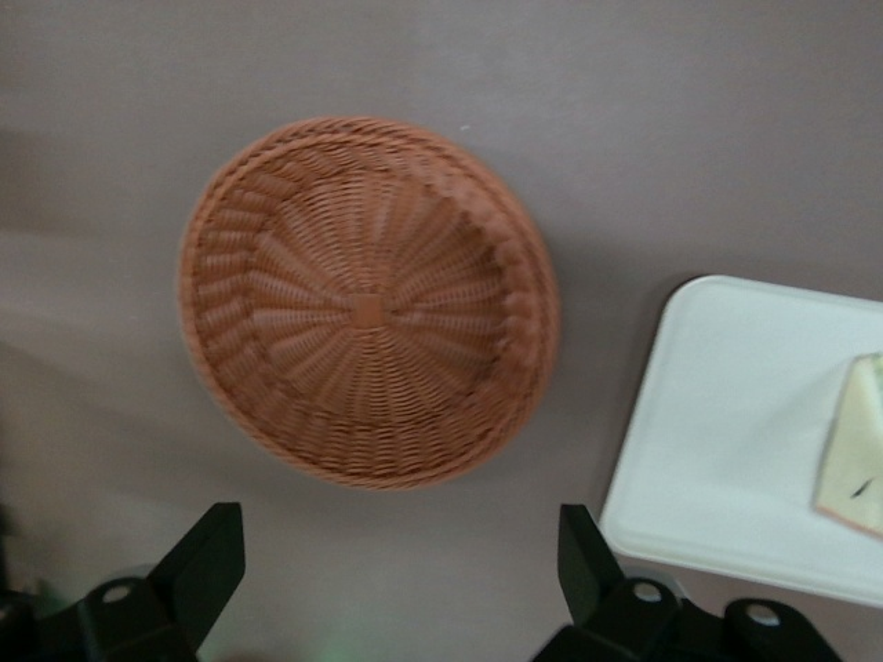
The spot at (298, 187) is 1.7 cm above the table.
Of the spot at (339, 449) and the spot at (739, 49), the spot at (339, 449) is higher.
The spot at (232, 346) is 3.2 cm above the table.
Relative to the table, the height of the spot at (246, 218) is 2.9 cm.
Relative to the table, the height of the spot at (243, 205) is 3.9 cm.
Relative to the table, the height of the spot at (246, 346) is 2.2 cm.
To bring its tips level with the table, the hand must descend 29.3 cm.
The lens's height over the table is 42.6 cm.
